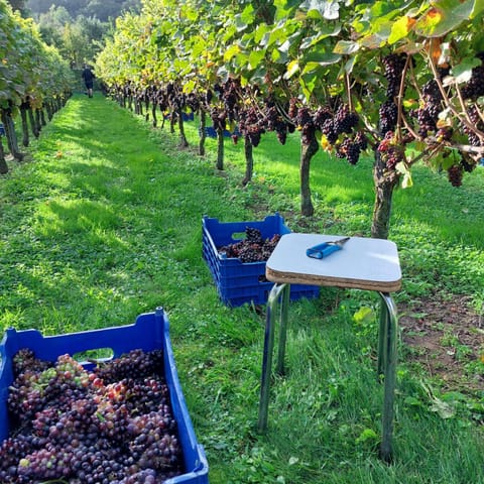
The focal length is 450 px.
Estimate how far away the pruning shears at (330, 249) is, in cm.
200.0
